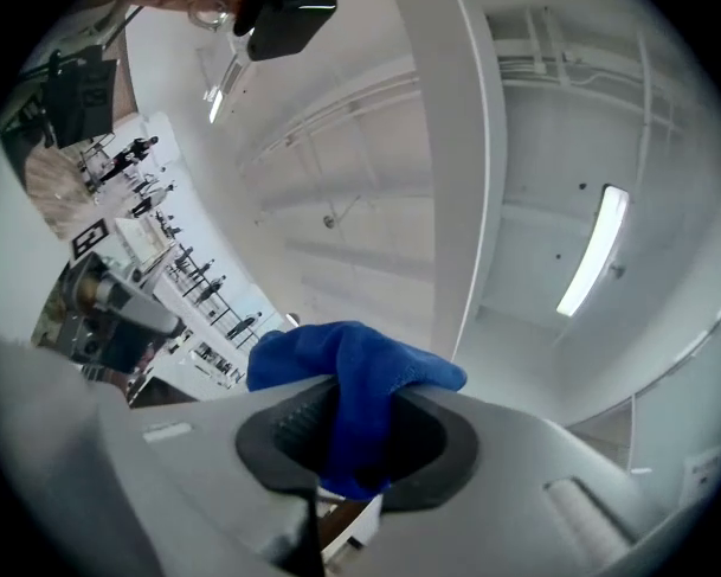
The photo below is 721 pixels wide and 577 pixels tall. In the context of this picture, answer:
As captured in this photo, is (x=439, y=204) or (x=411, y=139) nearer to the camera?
(x=439, y=204)

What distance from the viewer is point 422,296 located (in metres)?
3.257

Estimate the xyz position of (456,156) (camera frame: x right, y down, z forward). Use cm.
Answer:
(35.3, -48.7, 52.4)

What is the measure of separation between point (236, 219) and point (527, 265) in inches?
269.85

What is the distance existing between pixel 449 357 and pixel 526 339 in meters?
2.034

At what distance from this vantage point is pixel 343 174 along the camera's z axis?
8.255ft

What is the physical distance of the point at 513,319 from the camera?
2.449 m

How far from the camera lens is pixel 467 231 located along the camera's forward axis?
2.264 ft

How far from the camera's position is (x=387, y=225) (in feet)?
8.885

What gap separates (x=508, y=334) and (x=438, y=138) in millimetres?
3061

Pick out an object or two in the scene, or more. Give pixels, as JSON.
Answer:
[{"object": "cloth", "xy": [356, 378]}]

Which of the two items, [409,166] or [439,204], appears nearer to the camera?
[439,204]

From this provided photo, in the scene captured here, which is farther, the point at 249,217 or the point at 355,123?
the point at 249,217

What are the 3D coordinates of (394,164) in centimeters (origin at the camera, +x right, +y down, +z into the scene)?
(43.5, -159.3, 199.6)

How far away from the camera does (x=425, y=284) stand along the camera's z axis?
118.92 inches

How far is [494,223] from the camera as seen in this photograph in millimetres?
1784

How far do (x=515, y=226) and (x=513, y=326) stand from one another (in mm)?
1687

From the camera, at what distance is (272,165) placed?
126.18 inches
